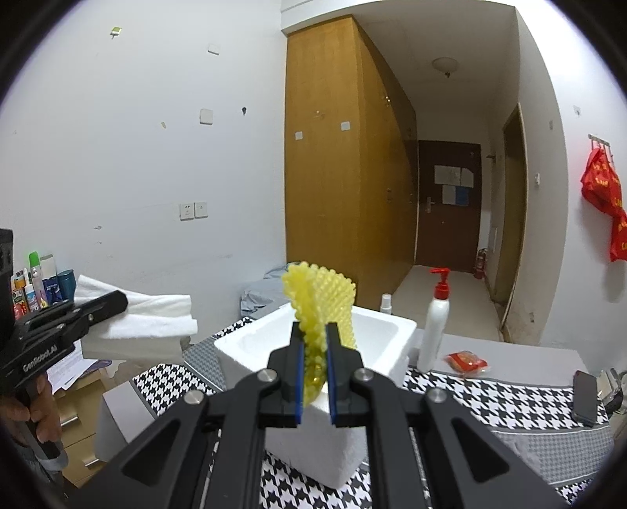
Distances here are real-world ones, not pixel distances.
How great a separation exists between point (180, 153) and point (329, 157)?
3.012ft

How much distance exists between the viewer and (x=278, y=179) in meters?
1.62

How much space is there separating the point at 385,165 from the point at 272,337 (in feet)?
6.22

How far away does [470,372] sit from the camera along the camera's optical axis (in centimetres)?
34.9

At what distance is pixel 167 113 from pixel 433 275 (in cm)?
354.4

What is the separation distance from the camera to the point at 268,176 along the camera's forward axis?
152.8 cm

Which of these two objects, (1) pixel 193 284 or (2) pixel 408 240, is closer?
(1) pixel 193 284

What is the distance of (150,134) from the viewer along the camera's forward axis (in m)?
0.80

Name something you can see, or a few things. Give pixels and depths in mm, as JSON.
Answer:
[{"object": "bench", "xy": [490, 396], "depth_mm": 294}, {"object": "white foam box", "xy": [320, 438], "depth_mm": 167}]

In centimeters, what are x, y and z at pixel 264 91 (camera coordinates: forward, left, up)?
(130.9, 34.0, 121.6)

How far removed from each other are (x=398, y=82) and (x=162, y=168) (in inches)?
106.31

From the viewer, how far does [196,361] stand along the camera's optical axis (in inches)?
16.92

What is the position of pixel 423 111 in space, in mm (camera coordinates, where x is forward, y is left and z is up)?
(2982, -1763, 2499)

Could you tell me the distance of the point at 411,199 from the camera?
9.706 feet

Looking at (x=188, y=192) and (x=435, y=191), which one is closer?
(x=188, y=192)

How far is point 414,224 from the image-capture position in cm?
337.0

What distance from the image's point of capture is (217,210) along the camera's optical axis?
123.8 centimetres

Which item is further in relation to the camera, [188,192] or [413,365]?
[188,192]
